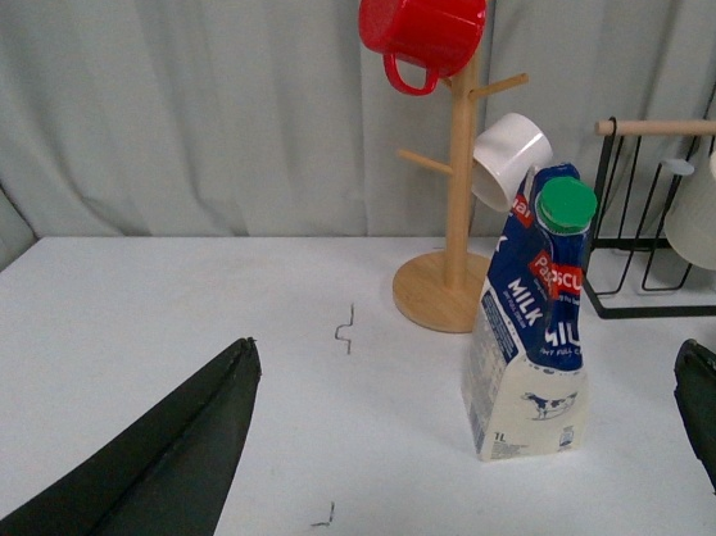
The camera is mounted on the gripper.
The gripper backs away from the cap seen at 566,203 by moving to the left.
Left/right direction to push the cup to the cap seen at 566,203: right.
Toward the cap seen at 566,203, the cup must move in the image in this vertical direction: down.
